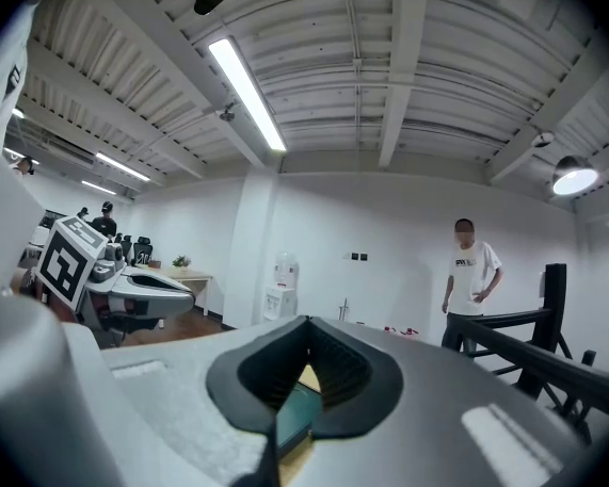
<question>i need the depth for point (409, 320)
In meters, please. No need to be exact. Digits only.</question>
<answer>1.6</answer>
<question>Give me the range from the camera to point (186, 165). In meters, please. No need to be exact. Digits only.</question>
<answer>2.3</answer>
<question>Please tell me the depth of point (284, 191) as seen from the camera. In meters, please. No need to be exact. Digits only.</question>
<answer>2.2</answer>
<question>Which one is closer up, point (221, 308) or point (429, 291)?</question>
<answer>point (429, 291)</answer>
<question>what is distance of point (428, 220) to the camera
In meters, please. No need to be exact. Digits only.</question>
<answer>1.7</answer>
